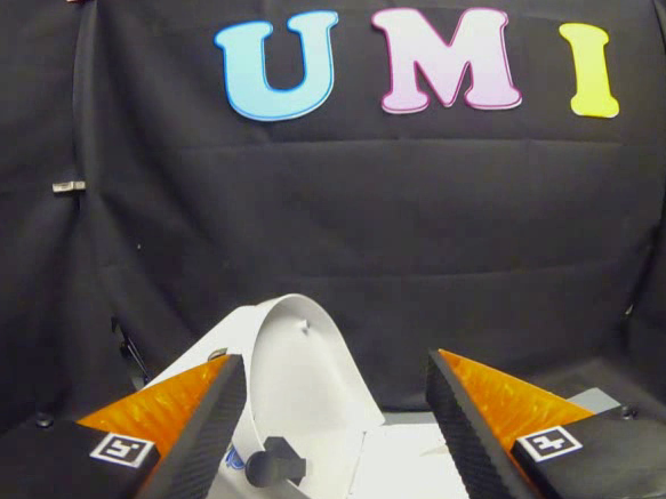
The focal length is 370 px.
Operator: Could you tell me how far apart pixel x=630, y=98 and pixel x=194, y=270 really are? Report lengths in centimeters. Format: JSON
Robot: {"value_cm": 139.3}
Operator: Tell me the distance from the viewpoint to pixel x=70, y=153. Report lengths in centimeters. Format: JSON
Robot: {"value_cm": 88.5}
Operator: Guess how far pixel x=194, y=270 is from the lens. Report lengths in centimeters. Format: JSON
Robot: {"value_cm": 103.5}
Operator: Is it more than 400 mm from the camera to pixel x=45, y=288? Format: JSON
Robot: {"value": true}
